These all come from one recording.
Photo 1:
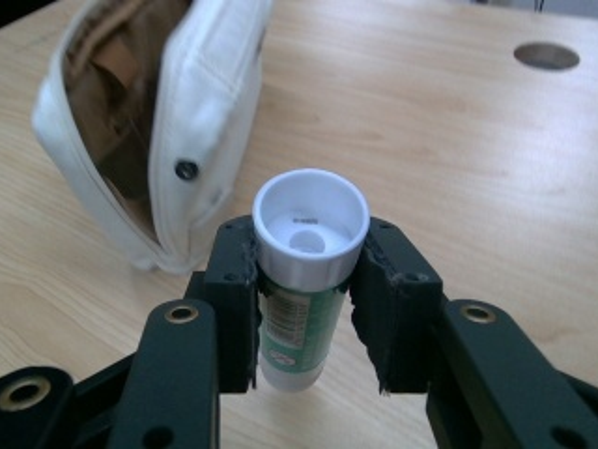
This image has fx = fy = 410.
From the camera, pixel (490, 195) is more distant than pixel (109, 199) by 7.5 cm.
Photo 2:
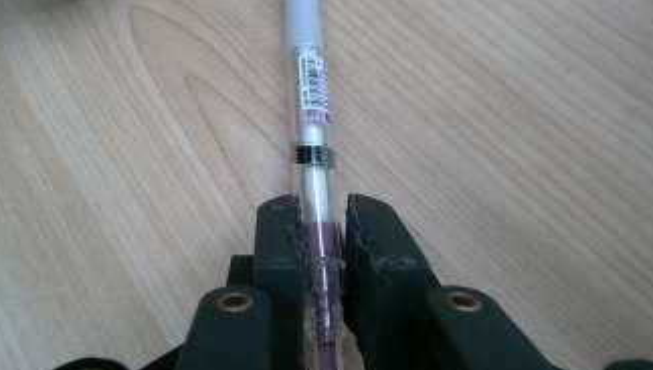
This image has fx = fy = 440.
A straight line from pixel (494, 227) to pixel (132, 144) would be 10.5 cm long.
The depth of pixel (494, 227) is 12.1 cm.
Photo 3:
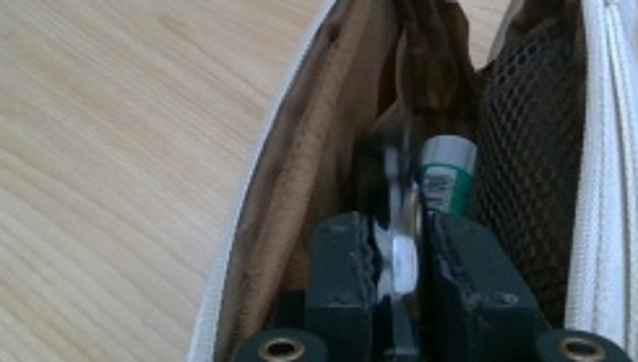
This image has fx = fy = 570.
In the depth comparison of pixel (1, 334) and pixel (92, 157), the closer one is pixel (1, 334).
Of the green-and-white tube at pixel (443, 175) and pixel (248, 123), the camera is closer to the green-and-white tube at pixel (443, 175).
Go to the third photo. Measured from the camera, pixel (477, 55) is 28.4 cm away.
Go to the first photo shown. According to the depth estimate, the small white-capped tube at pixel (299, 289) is 9.0 cm from the camera.
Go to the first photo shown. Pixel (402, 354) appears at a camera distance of 7.9 cm.
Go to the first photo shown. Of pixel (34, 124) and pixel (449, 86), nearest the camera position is pixel (34, 124).
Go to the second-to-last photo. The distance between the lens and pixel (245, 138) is 13.0 cm.
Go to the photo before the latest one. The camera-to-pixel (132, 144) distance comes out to 12.7 cm.
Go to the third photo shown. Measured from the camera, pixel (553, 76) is 15.8 cm away.
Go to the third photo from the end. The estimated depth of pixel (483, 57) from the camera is 36.0 cm.
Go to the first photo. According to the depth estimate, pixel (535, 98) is 31.8 cm from the camera.
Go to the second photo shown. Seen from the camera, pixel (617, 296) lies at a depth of 11.5 cm.
